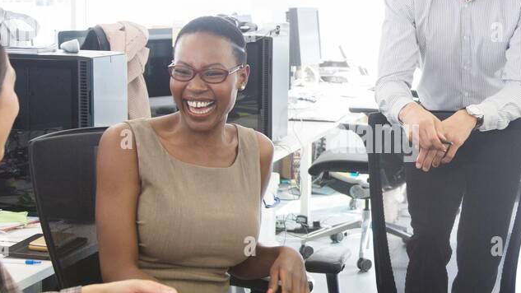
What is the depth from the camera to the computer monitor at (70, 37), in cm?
443.0
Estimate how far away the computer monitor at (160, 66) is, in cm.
395.5
